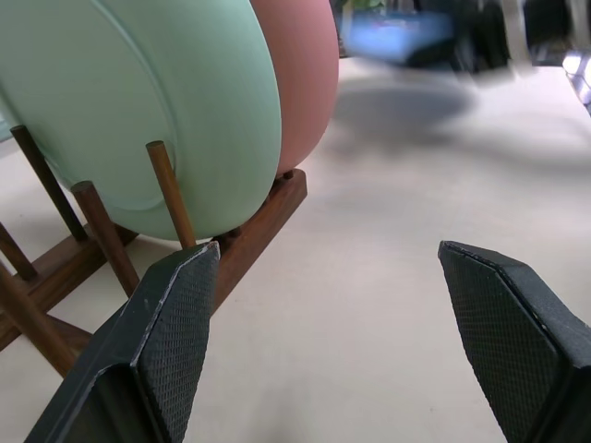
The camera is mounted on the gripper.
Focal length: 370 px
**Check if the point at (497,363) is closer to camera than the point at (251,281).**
yep

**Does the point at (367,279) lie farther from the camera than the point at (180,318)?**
yep

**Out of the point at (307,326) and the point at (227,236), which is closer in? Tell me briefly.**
Pretty sure it's the point at (307,326).

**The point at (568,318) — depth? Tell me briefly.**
Roughly 6.4 cm from the viewpoint.

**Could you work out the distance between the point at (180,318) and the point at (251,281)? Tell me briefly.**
roughly 16.2 cm

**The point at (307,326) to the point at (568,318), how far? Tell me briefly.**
Straight line: 14.9 cm.

